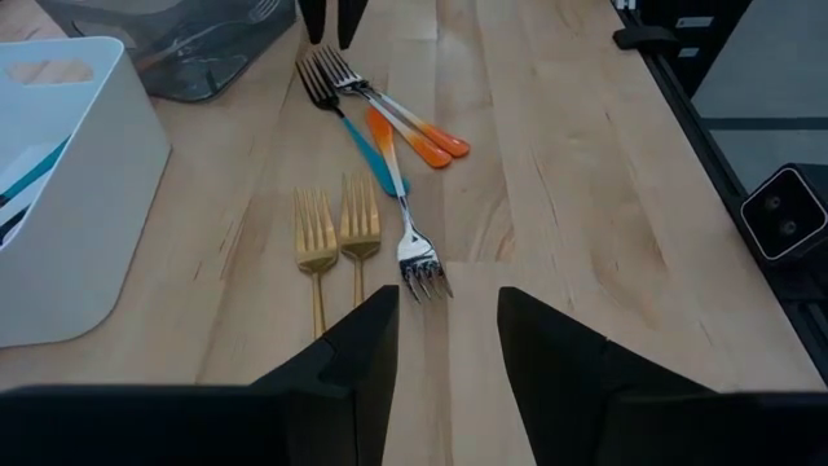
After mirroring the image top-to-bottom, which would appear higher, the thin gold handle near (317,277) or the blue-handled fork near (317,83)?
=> the thin gold handle
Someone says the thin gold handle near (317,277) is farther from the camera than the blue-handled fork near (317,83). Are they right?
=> no
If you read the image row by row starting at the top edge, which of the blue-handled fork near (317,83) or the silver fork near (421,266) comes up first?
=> the blue-handled fork
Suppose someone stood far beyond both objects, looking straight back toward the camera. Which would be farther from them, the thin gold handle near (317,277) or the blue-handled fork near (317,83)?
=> the thin gold handle
